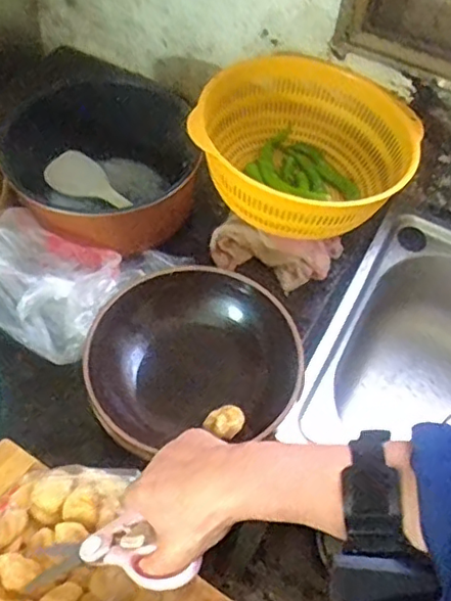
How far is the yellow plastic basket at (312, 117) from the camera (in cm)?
77.6
